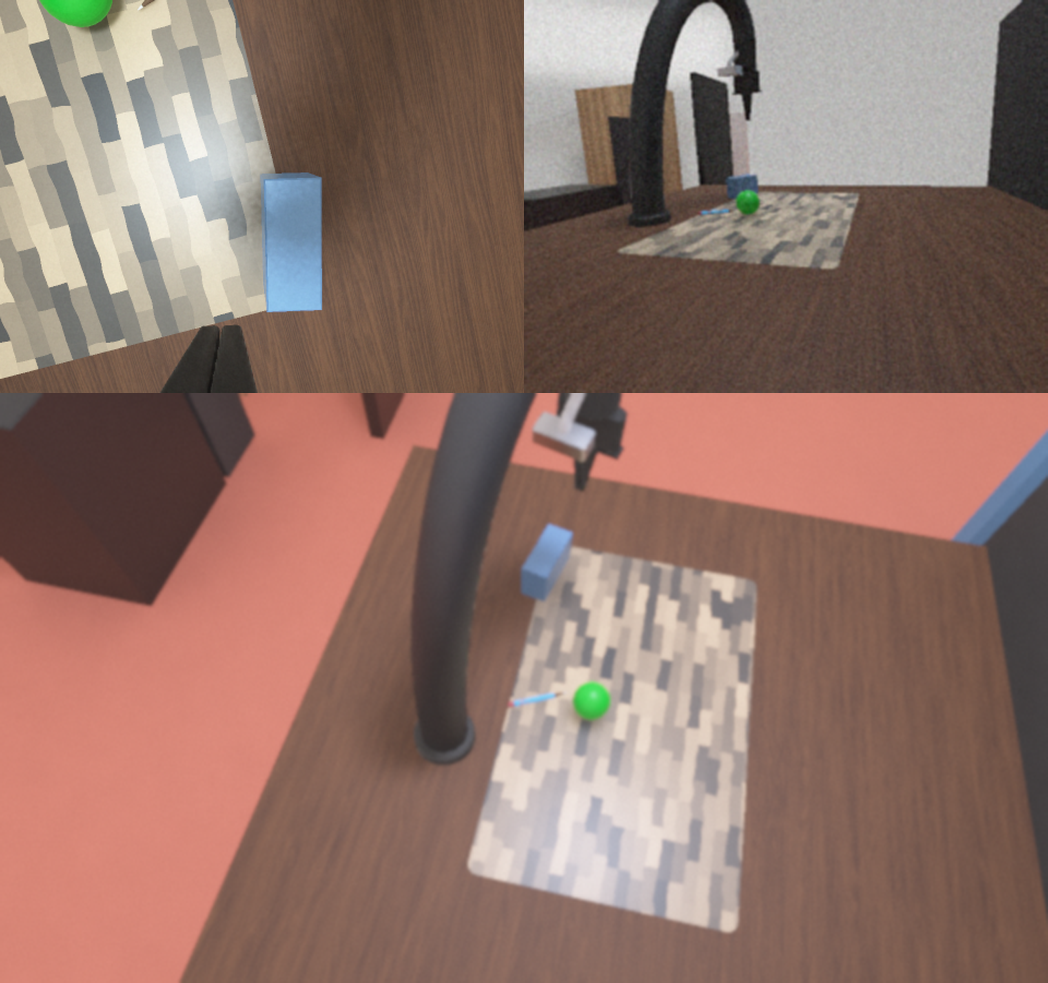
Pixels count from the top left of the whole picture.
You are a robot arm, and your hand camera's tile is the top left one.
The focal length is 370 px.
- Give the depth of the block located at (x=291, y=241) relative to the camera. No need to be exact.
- 289 millimeters
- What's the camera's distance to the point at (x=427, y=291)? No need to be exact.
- 370 millimeters
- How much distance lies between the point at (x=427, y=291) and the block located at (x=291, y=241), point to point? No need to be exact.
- 171 millimeters
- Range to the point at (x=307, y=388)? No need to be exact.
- 377 millimeters
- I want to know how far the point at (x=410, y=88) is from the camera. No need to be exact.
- 345 millimeters
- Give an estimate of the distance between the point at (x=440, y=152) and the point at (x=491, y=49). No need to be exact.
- 102 millimeters
